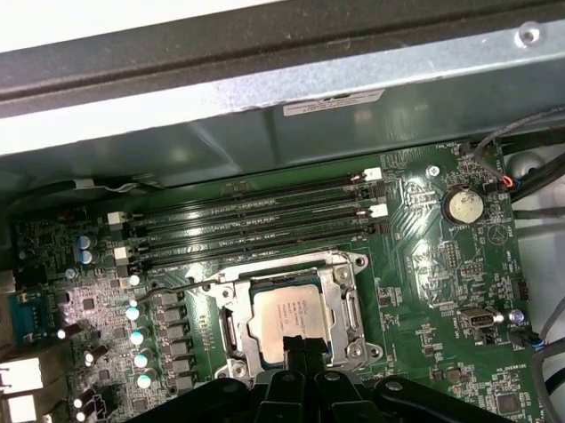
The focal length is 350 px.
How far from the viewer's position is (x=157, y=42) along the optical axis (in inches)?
2.52

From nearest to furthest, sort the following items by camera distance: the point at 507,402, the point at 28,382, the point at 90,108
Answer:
the point at 90,108 → the point at 28,382 → the point at 507,402

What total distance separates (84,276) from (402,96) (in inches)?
8.12

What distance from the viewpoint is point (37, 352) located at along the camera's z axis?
19.4 centimetres

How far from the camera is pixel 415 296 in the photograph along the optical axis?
0.692 ft

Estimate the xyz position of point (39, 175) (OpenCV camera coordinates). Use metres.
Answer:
(-0.104, -0.015, 0.149)

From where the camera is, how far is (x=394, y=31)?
2.53 inches

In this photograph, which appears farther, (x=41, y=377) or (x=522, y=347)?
(x=522, y=347)

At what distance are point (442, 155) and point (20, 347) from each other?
27.4cm

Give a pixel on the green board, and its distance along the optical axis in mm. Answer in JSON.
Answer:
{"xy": [425, 266], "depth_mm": 211}

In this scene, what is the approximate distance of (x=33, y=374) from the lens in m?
0.19

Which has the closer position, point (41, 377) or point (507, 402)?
point (41, 377)

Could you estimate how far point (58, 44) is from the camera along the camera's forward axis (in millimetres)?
64

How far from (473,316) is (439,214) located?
62 mm

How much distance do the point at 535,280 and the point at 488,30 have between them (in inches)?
8.49

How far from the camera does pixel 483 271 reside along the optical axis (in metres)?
0.21

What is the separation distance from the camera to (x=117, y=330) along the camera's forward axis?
0.21 meters

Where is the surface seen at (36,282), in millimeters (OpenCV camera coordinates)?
(-147, 42, 207)

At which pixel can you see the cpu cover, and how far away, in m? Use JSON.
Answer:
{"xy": [344, 296], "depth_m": 0.207}
